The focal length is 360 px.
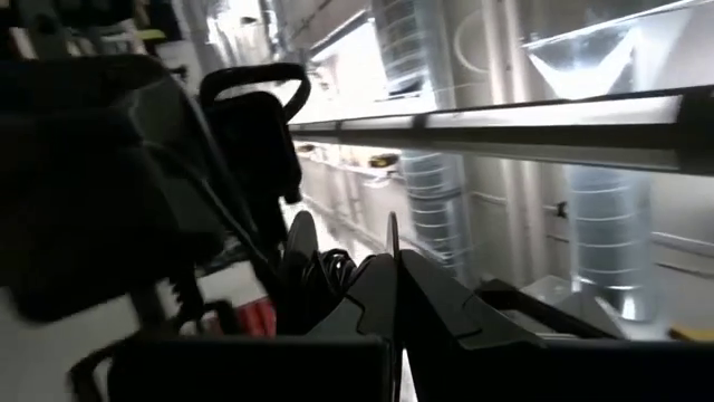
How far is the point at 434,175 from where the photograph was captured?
8.954 feet

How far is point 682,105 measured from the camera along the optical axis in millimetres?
873

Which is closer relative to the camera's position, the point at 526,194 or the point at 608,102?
the point at 608,102

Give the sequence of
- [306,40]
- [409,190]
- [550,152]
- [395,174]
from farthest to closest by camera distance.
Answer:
[306,40], [395,174], [409,190], [550,152]

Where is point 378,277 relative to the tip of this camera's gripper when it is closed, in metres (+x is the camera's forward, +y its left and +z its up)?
(-0.026, 0.006, 0.002)

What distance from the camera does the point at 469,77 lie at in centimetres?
243.9

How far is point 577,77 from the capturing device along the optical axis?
137.5 cm

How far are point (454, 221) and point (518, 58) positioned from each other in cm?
125.2

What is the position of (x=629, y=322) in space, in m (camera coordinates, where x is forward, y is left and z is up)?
(1.544, -1.169, -0.510)

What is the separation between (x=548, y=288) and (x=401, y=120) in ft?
4.295

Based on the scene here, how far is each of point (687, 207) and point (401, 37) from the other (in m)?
1.859

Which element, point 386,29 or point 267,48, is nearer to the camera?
point 386,29

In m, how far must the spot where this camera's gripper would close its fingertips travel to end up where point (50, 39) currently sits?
0.154

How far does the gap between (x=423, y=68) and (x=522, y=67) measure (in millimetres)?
678

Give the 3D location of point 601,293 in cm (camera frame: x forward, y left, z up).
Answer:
(154.6, -104.8, -38.5)

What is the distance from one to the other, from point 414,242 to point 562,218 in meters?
1.329

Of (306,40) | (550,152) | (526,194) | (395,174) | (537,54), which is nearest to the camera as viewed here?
(550,152)

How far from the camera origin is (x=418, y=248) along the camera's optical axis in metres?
3.182

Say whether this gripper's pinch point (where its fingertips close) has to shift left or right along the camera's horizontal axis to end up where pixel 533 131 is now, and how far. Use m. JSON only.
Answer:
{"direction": "right", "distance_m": 0.604}

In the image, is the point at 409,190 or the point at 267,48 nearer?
the point at 409,190

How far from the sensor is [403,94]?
2.629 m

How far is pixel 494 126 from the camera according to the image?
1436 millimetres

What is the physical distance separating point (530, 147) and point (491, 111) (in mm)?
267

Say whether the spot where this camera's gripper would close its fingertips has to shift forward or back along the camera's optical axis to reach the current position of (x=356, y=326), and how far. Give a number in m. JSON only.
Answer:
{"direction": "back", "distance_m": 0.047}

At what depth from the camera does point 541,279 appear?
227.0cm

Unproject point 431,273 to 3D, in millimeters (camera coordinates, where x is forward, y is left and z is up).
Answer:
(85, -17, -16)

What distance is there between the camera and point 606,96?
109.4 cm
